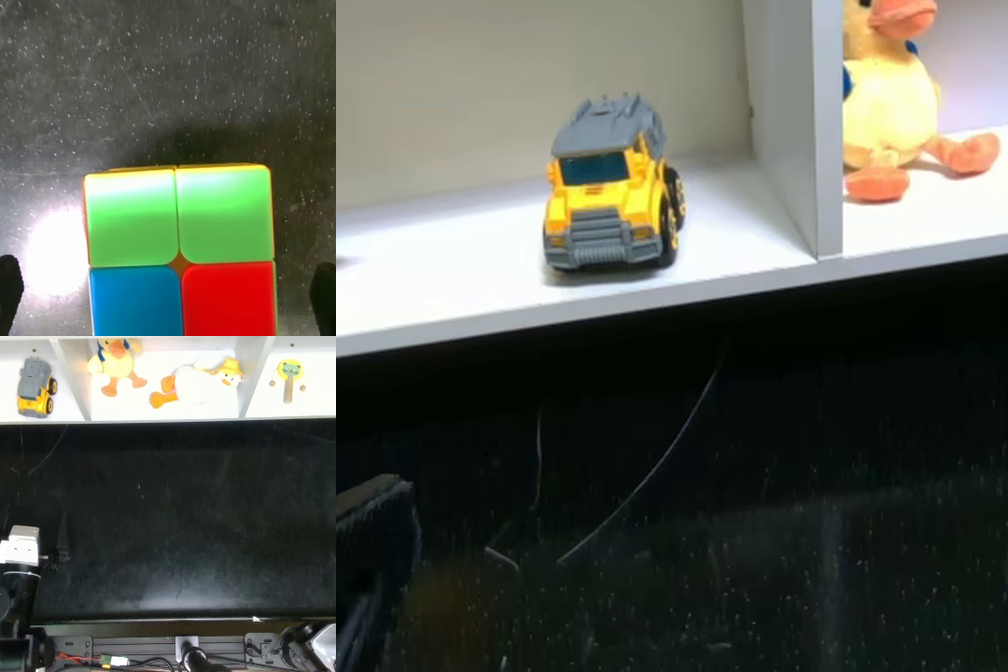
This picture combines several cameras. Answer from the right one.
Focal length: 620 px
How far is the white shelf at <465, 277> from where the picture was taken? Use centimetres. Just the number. 33.7
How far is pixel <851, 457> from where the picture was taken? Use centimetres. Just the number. 31.3
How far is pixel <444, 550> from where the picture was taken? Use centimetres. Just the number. 30.0
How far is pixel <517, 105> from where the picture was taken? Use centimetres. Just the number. 43.8
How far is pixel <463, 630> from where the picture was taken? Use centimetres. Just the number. 26.2
